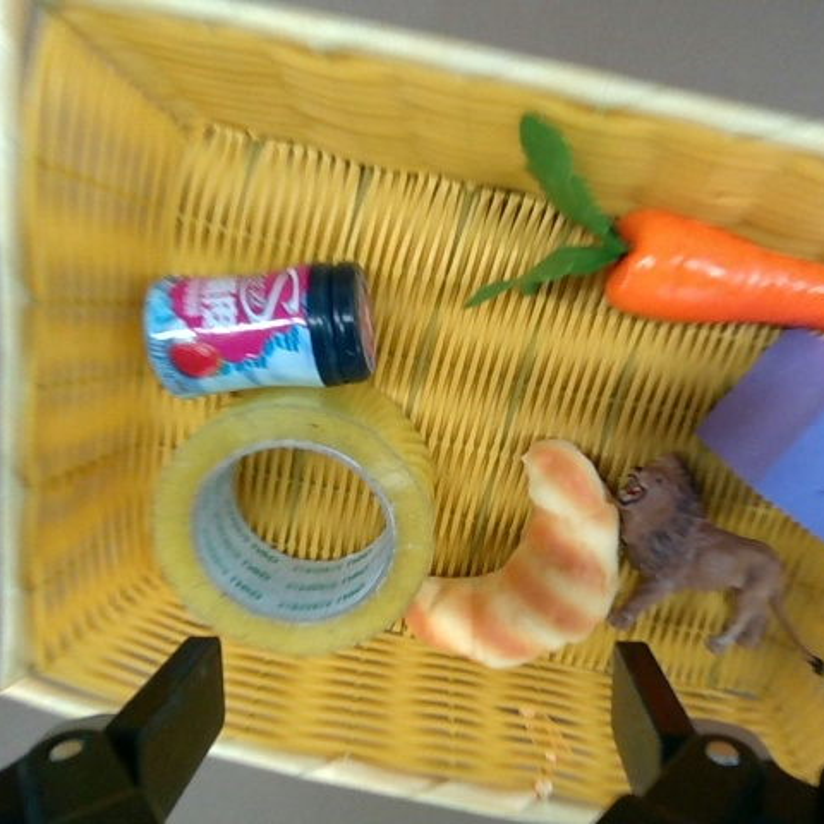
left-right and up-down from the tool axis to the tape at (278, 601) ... left by 2.7 inches, down by 1.4 inches
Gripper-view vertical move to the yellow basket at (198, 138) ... up
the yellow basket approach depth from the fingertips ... 4.7 inches
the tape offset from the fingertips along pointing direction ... 4.7 inches
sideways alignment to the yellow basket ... left by 3.8 inches
